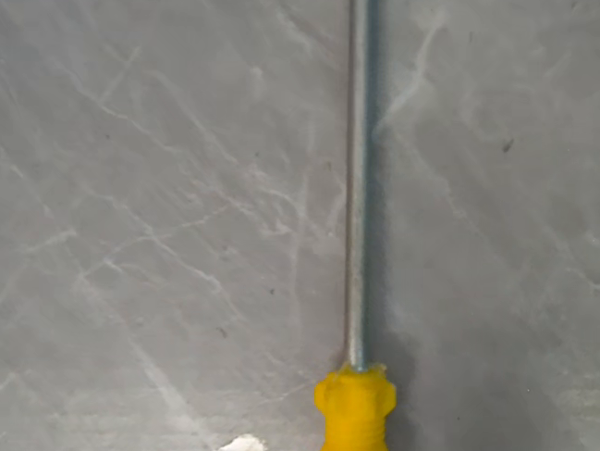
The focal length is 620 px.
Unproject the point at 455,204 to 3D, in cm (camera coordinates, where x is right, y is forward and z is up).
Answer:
(3.5, 13.7, 0.4)

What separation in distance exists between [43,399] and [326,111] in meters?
0.09

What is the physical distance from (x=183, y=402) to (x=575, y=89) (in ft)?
0.36

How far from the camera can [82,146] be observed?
156mm

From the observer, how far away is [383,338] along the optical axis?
0.460 ft

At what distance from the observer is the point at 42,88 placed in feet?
0.52

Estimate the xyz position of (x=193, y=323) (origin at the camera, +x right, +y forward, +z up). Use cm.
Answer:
(-2.2, 15.0, -2.2)

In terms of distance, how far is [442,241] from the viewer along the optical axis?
0.451 feet

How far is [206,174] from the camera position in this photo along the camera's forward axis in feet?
0.49

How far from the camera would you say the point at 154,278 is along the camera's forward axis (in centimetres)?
15.2

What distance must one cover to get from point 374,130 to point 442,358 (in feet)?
0.16

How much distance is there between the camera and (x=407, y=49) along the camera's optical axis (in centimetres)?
14.0

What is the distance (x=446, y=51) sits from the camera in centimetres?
13.8

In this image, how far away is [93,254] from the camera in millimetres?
155

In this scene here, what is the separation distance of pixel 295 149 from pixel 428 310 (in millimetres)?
44

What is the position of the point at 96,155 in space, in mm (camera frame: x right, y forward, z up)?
(-41, 155, 13)

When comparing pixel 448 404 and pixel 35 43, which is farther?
pixel 35 43

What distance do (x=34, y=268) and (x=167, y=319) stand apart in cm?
3.0

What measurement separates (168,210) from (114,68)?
0.03 metres
